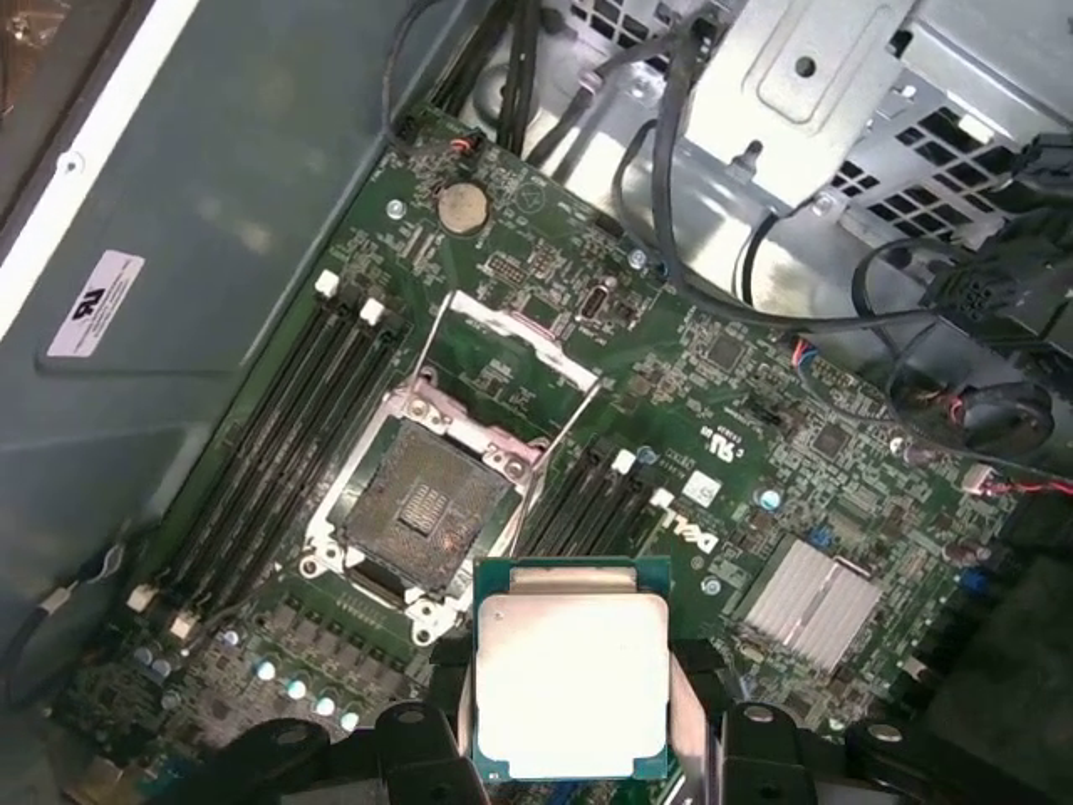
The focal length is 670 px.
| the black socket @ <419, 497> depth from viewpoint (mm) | 279 |
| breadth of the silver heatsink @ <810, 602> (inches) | 1.9 |
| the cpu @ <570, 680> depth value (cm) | 14.4 |
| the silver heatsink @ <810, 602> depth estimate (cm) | 27.4 |
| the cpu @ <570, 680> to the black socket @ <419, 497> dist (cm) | 14.8 |
